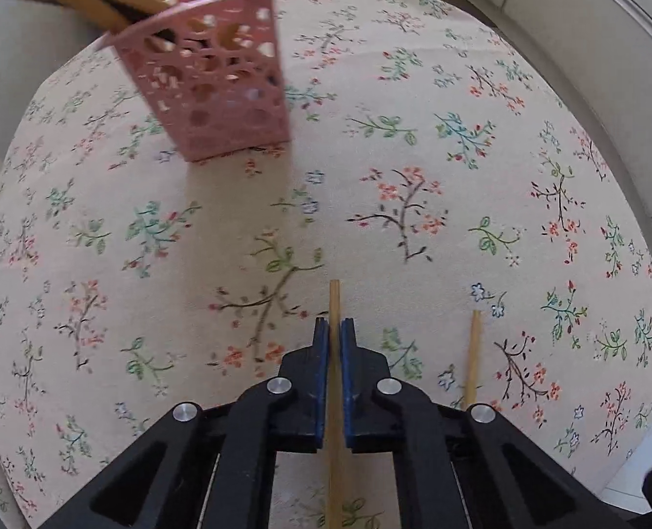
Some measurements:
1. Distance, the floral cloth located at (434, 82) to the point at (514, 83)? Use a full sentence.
The 3D distance between the floral cloth located at (434, 82) and the point at (514, 83) comes to 89 mm.
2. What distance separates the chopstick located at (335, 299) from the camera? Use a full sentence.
The distance between the lens and the chopstick located at (335, 299) is 138 mm.
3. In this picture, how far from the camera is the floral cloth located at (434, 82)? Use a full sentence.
The distance between the camera and the floral cloth located at (434, 82) comes out to 183 mm.
